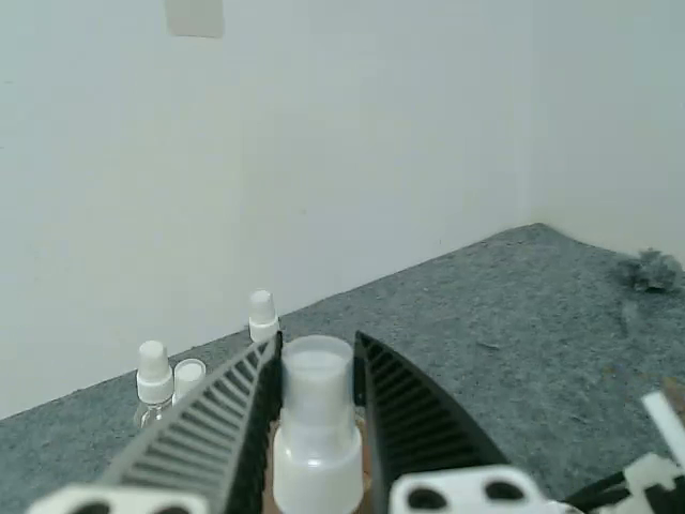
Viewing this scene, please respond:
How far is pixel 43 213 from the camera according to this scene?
1.436 feet

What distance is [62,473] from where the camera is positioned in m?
0.370

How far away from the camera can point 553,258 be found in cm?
73.8

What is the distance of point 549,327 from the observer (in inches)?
23.22

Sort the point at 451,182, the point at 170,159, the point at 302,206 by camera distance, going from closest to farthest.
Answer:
1. the point at 170,159
2. the point at 302,206
3. the point at 451,182

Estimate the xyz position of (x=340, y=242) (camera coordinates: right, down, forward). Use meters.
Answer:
(0.000, -0.024, 0.638)

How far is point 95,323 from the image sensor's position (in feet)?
1.640

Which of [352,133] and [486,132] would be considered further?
[486,132]

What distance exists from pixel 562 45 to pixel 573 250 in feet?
1.008

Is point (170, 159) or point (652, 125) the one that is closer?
point (170, 159)

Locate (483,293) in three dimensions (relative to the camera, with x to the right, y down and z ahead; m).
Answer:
(0.194, 0.046, 0.657)

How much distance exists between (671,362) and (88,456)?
0.576 meters

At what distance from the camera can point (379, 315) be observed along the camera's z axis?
2.035 ft

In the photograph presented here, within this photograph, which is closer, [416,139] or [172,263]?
[172,263]

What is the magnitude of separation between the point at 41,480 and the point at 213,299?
24.4 centimetres

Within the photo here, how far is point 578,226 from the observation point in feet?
2.618

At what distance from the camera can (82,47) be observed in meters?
0.408

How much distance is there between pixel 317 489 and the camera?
0.441 ft

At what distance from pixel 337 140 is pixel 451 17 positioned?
22.2 centimetres

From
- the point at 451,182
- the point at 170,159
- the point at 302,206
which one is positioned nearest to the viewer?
the point at 170,159

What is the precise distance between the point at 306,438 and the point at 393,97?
0.545m

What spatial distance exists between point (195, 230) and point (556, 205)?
1.964 feet

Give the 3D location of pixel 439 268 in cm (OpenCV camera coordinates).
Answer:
(14.9, 1.2, 72.8)
